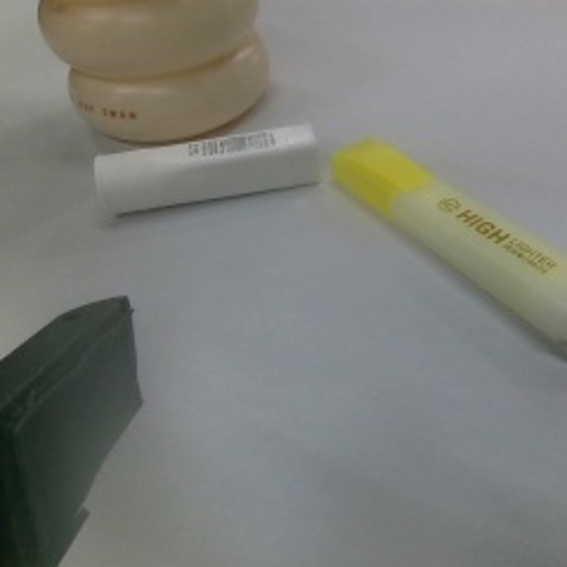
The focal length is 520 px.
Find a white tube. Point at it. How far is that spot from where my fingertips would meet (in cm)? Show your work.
Where the fingertips would meet: at (361, 312), depth ≈ 11.2 cm
White tube: at (206, 168), depth ≈ 20.0 cm
Forward = object depth − fingertip depth = 20.0 − 11.2 = 8.8 cm
Right of the fingertips ≈ -5.3 cm
Down from the fingertips ≈ -5.1 cm
Distance = √(forward² + right² + down²) = √(8.8² + (-5.3)² + (-5.1)²) = 11.5 cm
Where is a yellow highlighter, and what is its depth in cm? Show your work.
Location: (480, 242)
Edges: (455, 267), (490, 211)
Apparent span = √((490 − 455)² + (267 − 211)²) = 66 px
True span ≈ 2.2 cm
Depth = focal length × true span / apparent span = 520 × 2.2 / 66 = 17.3 cm
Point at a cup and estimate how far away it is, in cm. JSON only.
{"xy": [164, 64], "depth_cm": 22.0}
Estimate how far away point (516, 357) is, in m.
0.147
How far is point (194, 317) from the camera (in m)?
0.169
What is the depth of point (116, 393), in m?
0.085
